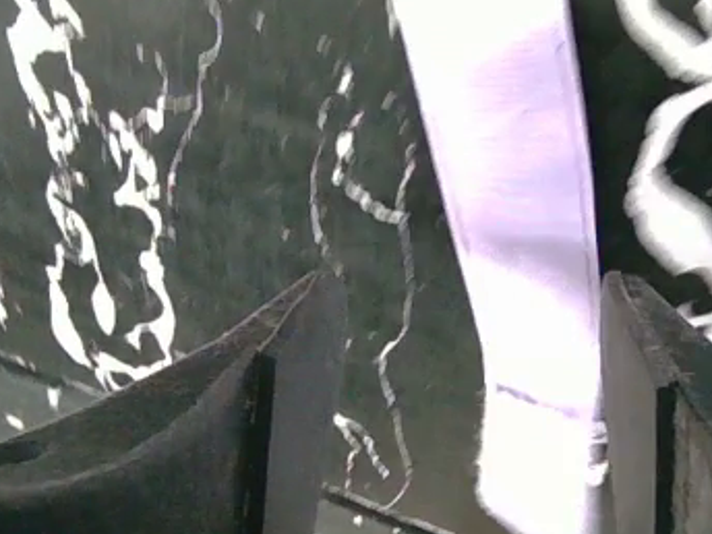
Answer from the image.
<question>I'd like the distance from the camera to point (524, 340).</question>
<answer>17.6 centimetres</answer>
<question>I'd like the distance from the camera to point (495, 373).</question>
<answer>18.6 centimetres</answer>
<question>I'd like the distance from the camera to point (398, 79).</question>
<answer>15.6 centimetres</answer>
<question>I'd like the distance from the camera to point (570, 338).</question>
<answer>17.0 centimetres</answer>
